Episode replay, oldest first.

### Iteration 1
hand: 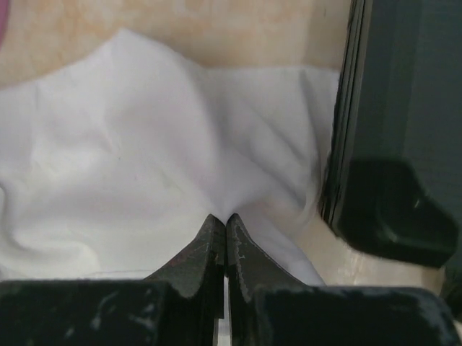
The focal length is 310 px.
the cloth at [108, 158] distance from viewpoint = 0.25 metres.
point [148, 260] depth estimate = 0.24 metres.
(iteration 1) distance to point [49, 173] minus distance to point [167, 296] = 0.23 metres.
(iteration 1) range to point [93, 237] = 0.24 metres.

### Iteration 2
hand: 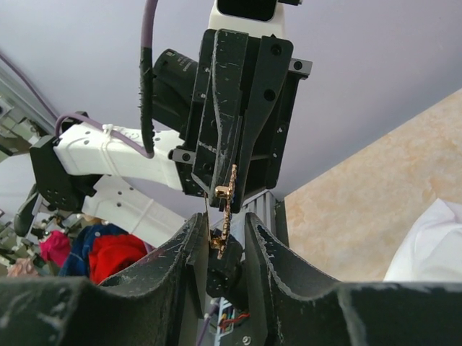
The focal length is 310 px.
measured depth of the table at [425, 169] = 0.50 metres.
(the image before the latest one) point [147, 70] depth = 0.24 metres.
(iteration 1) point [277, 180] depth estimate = 0.23 metres.
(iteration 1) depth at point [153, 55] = 0.24 metres.
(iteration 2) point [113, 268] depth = 0.70 metres.
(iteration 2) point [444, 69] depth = 0.63 metres.
